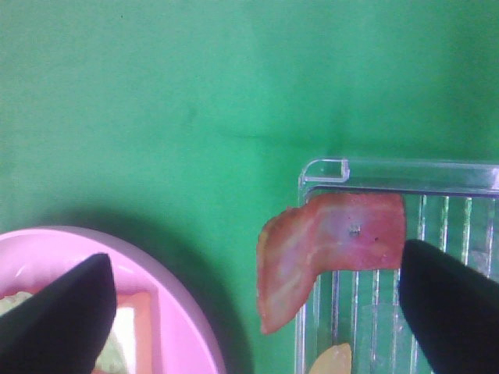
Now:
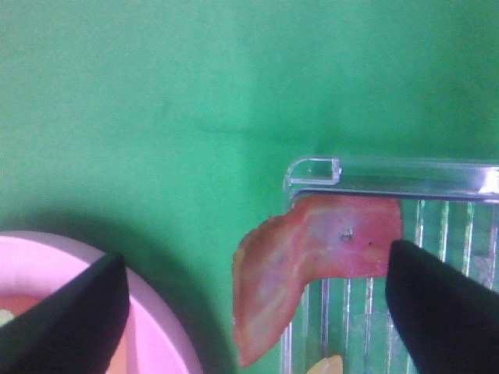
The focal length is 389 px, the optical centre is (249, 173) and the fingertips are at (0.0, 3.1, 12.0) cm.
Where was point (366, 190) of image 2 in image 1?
[373, 187]
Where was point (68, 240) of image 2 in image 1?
[100, 234]
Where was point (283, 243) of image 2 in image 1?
[299, 232]
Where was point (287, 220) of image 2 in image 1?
[303, 212]
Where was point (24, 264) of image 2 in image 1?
[59, 256]
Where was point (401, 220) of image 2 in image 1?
[405, 217]
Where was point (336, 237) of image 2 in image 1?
[345, 233]
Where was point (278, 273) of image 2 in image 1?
[295, 258]
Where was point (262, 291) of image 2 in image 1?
[282, 271]
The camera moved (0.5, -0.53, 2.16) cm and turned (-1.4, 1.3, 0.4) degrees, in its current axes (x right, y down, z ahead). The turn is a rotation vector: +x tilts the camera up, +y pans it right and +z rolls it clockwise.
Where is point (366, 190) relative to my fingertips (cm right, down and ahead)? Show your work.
Same point in image 1: (373, 187)
Lens distortion: small
Without the rotation = (373, 187) rotated by (1.4, -1.3, -0.4) degrees = (363, 177)
Parallax in y = 177 - 190 = -13 px
Pixels from centre = 177 - 173 = 4 px
Depth = (focal length * move down - pixels from centre * move ahead) / parallax = (389 * (-0.53) - 4 * 2.16) / (-13) = (-206.17 - 8.64) / (-13) = -214.81 / (-13) = 16.5 cm
Right of the camera = (x - centre x) * depth / focal length = (366 - 249) * 16.5 / 389 = 5.0 cm
Down from the camera = (y - centre y) * depth / focal length = (190 - 173) * 16.5 / 389 = 0.7 cm
From the fingertips = (right, down, depth) - fingertips = (5.0, 0.7, 16.5) - (0.0, 3.1, 12.0) = (5.0, -2.4, 4.5) cm
If I closed now, would that point be between the fingertips? no
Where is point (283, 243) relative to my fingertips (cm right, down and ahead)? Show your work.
Same point in image 1: (299, 232)
Lens distortion: small
Without the rotation = (299, 232) rotated by (1.4, -1.3, -0.4) degrees = (290, 222)
Parallax in y = 222 - 243 = -21 px
Pixels from centre = 222 - 173 = 49 px
Depth = (focal length * move down - pixels from centre * move ahead) / parallax = (389 * (-0.53) - 49 * 2.16) / (-21) = (-206.17 - 105.84) / (-21) = -312.01 / (-21) = 14.9 cm
Right of the camera = (x - centre x) * depth / focal length = (283 - 249) * 14.9 / 389 = 1.3 cm
Down from the camera = (y - centre y) * depth / focal length = (243 - 173) * 14.9 / 389 = 2.7 cm
From the fingertips = (right, down, depth) - fingertips = (1.3, 2.7, 14.9) - (0.0, 3.1, 12.0) = (1.3, -0.4, 2.9) cm
If I closed now, would that point be between the fingertips? no
